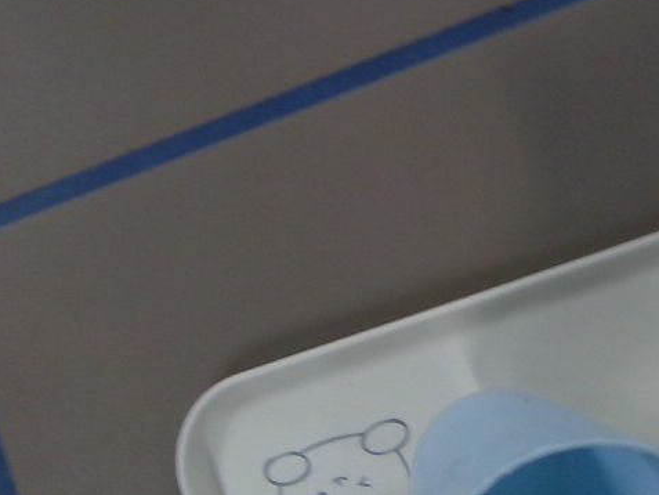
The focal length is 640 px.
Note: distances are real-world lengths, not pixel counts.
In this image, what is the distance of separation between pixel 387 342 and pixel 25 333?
15.0cm

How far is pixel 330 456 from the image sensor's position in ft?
0.84

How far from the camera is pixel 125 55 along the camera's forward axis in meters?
0.28

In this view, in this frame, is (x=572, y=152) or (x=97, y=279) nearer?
(x=572, y=152)

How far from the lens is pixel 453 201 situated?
25.6 cm

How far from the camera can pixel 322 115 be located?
0.26 meters

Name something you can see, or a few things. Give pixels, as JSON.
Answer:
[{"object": "cup", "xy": [580, 487]}]

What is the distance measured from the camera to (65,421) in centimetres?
27.3

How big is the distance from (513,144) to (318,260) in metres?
0.09

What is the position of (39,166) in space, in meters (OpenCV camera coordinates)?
(-0.122, -0.034, 0.279)

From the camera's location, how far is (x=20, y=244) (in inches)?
10.95

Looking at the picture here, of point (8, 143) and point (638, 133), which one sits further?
point (8, 143)

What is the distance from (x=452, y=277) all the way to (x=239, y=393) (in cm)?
9.6

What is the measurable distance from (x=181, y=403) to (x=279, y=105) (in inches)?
5.03

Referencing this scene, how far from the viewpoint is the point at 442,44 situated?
0.851 ft

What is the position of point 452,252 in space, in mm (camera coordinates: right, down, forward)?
(49, 2, 256)

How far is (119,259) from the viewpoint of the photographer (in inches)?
10.74
